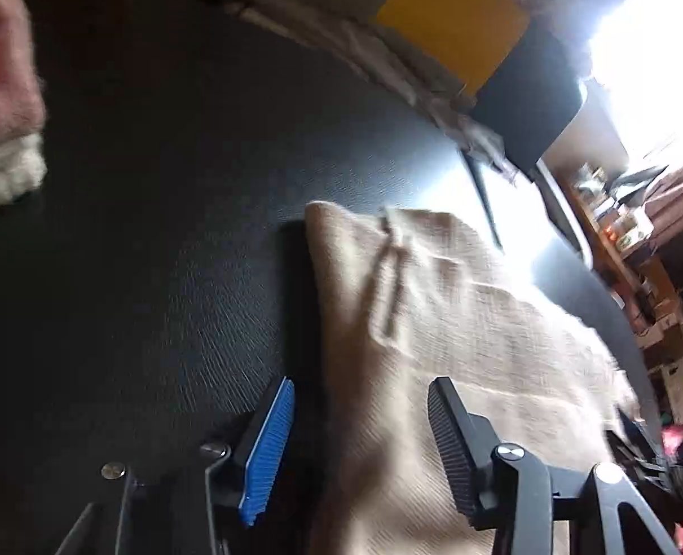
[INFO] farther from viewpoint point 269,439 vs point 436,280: Point 436,280.
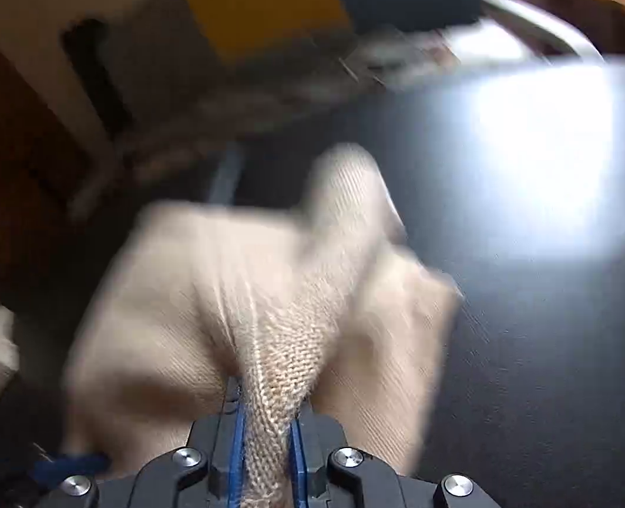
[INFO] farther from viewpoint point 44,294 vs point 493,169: Point 44,294.
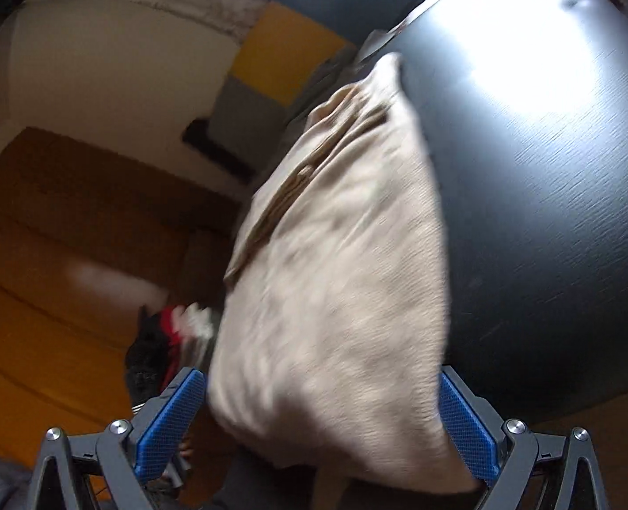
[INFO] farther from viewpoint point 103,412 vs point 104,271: Point 104,271.
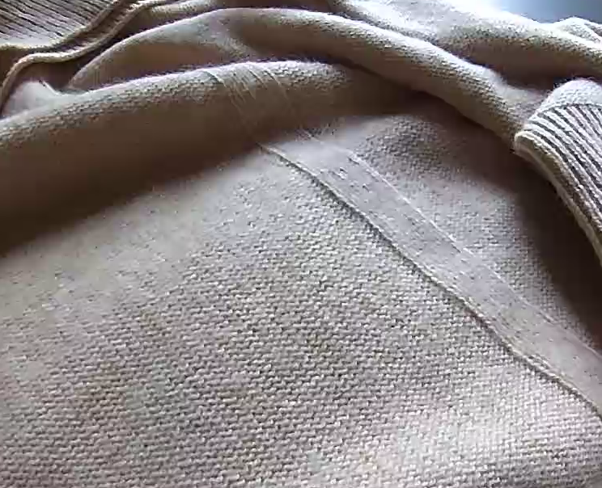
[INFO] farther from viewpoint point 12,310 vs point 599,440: Point 12,310.
